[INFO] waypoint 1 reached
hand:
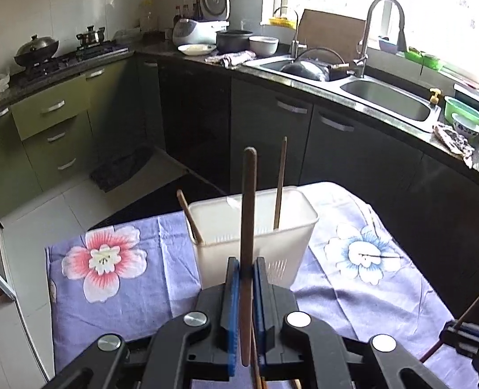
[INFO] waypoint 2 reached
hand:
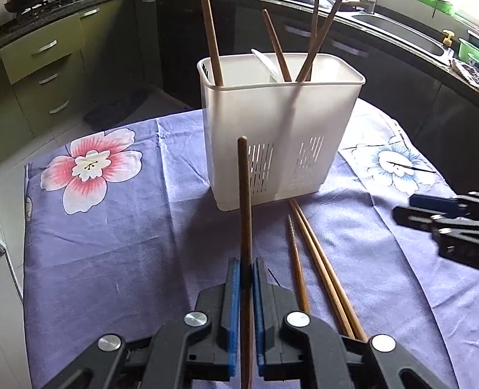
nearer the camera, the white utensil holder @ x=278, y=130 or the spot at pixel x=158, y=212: the white utensil holder @ x=278, y=130
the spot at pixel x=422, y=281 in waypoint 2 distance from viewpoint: 258 mm
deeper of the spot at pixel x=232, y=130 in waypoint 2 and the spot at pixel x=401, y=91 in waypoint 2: the spot at pixel x=401, y=91 in waypoint 2
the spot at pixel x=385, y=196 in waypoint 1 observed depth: 850 mm
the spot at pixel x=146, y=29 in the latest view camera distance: 1404 mm
